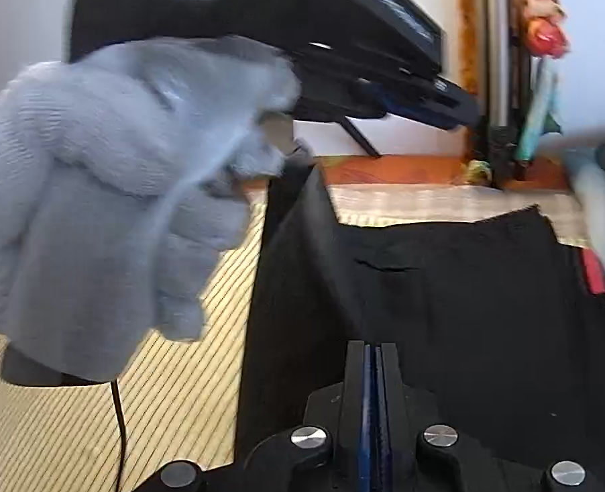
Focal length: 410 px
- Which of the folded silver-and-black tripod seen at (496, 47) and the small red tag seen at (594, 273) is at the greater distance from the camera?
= folded silver-and-black tripod
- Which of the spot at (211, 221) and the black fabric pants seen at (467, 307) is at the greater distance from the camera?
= black fabric pants seen at (467, 307)
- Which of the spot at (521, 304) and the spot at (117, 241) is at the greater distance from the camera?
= spot at (521, 304)
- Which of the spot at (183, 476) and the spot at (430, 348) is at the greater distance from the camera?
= spot at (430, 348)
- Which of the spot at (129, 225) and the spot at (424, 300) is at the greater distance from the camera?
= spot at (424, 300)
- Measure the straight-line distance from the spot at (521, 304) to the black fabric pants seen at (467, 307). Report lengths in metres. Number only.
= 0.038
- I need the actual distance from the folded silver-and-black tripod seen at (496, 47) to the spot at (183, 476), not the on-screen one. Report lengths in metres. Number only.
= 0.380
